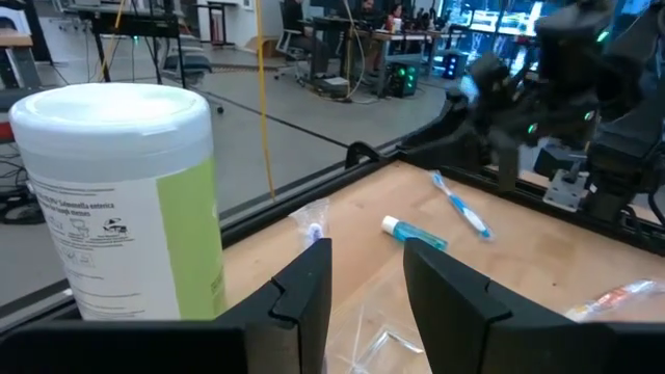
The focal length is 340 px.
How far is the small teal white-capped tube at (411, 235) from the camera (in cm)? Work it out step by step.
True size: about 8.8 cm
Edge pixels: (383, 222), (442, 250)
Size in the image = sqrt((442 - 383)^2 + (250 - 222)^2) = 65 px
Depth = focal length * true size / size in the image = 340 * 8.8 / 65 = 46.0 cm
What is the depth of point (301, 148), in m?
3.036
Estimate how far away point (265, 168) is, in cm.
261.6
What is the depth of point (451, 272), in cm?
7.8
